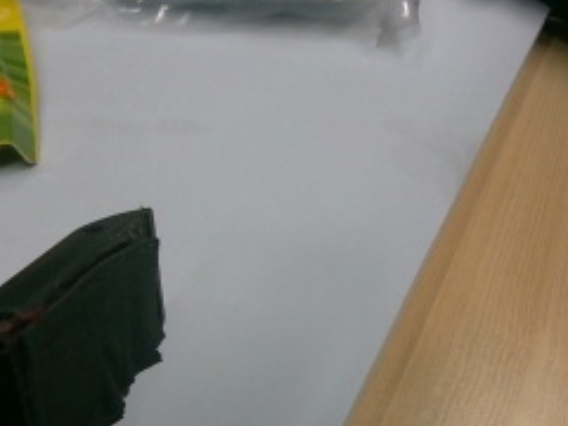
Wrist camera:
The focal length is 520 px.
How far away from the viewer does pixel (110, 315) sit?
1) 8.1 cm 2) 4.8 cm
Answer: 1
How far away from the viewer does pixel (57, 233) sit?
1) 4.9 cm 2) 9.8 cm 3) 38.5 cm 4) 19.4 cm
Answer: 4
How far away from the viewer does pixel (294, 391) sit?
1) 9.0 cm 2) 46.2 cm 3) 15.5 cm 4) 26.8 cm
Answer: 3
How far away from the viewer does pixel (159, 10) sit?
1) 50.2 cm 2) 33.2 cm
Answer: 2
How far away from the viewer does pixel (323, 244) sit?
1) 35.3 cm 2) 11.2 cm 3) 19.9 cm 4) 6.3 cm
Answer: 3
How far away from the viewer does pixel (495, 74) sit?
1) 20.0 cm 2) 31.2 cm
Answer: 2
